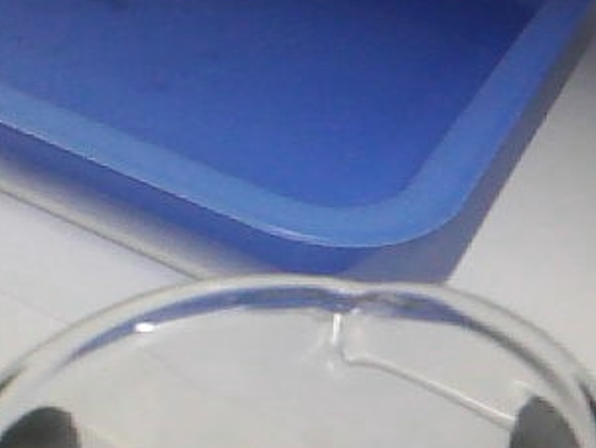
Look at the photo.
Check whether the distance from the camera to point [419, 302] exceeds 0.3 m.
No

I need to know which of point [28, 387] and point [364, 79] is farther from the camera.
Point [364, 79]

If I'm looking through this camera, how far away is point [342, 79]?
0.344 m

Compute the depth of point [565, 26] in camera coordinates.
0.340 m

point [373, 314] further than 0.06 m from cam
Yes

